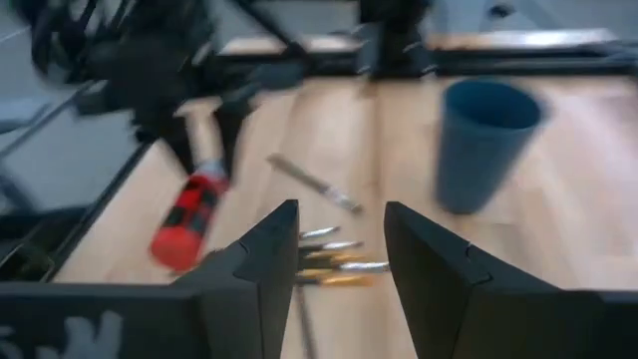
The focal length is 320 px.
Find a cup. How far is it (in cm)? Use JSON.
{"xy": [492, 113], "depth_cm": 31.3}
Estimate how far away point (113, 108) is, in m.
0.250
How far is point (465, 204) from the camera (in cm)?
33.1
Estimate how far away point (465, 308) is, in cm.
6.0
